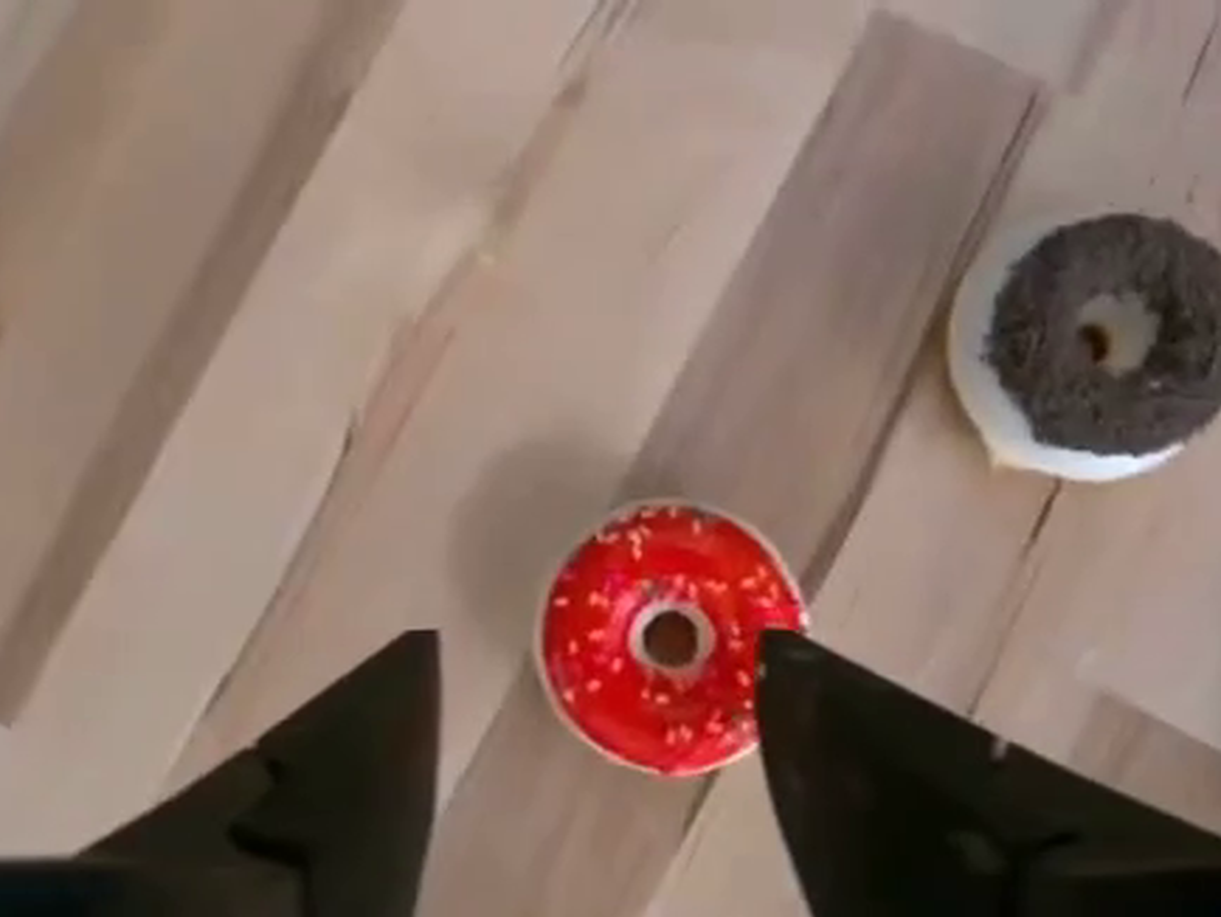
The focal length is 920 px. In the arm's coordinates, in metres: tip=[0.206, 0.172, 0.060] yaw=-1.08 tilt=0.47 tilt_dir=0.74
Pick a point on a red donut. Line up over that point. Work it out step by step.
Red donut: pixel (670, 639)
Going straight down, the gripper lands at: (612, 639)
Error right in the picture ≈ 0.011 m
Error up in the picture ≈ 0.000 m
Picture right, in the arm's axes = (cos(yaw), sin(yaw)) = (cos(-1.08), sin(-1.08)) = (0.471, -0.882)
Picture up, in the arm's axes = (-sin(yaw), cos(yaw)) = (0.882, 0.471)
Move = error right · picture right + error up · picture up = 0.011 · (0.471, -0.882) + 0.000 · (0.882, 0.471) = (0.005, -0.010) m
New position = tip + move = (0.206, 0.172) + (0.005, -0.010) = (0.211, 0.162) m
Length of the move = √(0.005² + (-0.010)²) = 0.011 m
Lined up before the move (within 0.02 m)? 0.011 < 0.02, so yes
